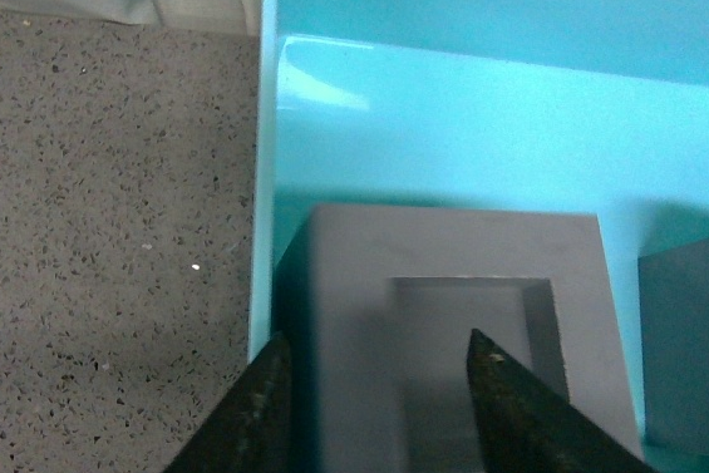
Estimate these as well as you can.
the gray cube at (682, 280) less than 9 cm from the end effector fingertips
No.

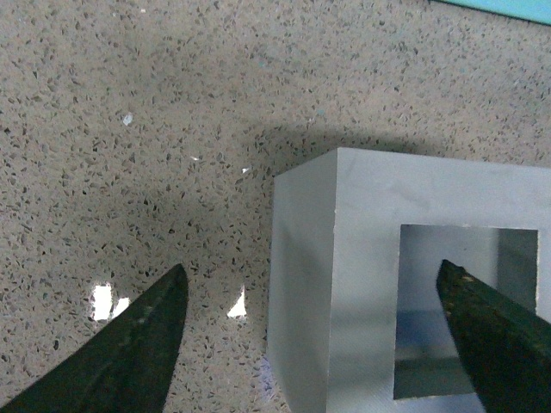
the square-recess cube less than 5 cm from the end effector fingertips
Yes.

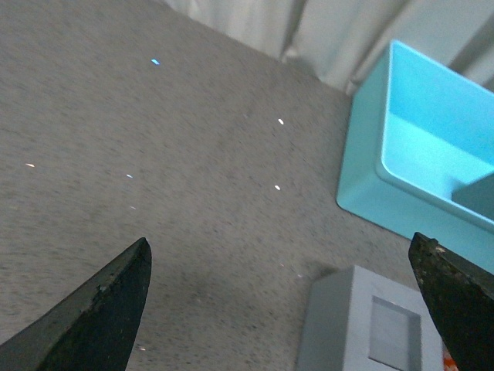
the gray cube at (369, 324) less than 34 cm from the end effector fingertips
Yes.

